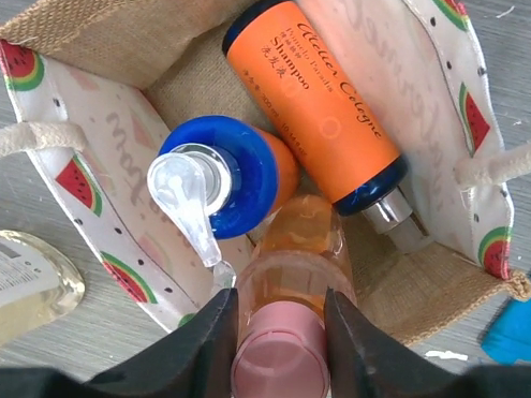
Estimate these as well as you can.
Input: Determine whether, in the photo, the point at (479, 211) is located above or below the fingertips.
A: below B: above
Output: B
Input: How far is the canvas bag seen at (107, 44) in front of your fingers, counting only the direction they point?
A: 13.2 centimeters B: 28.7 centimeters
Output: A
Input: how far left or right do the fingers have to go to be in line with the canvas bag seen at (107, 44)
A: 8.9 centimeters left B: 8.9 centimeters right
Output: A
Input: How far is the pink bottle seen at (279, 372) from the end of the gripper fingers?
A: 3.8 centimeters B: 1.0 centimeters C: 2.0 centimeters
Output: A
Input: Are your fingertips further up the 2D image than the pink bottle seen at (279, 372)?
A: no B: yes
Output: B
